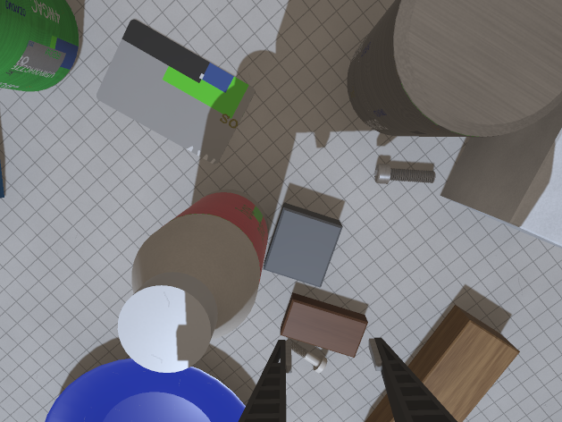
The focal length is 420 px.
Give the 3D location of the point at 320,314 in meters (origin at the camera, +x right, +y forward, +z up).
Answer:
(0.026, 0.269, -0.067)

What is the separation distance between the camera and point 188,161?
267 mm

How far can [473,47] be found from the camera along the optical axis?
136 mm

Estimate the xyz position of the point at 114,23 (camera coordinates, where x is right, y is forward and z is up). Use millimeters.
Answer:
(-101, 252, 114)

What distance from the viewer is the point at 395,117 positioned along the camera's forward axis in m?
0.181

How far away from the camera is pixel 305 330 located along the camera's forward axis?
0.890ft

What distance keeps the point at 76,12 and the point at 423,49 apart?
216 mm

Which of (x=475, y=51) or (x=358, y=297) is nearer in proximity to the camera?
(x=475, y=51)

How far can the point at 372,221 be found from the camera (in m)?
0.271

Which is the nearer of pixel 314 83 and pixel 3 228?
pixel 314 83

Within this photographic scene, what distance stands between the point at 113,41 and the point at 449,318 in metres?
0.278

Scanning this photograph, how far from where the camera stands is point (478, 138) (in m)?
0.248

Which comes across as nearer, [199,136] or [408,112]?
[408,112]

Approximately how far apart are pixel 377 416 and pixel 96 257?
0.221 meters

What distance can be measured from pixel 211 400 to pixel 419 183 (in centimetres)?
20.1

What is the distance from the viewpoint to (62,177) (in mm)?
270

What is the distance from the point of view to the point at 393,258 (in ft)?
0.905
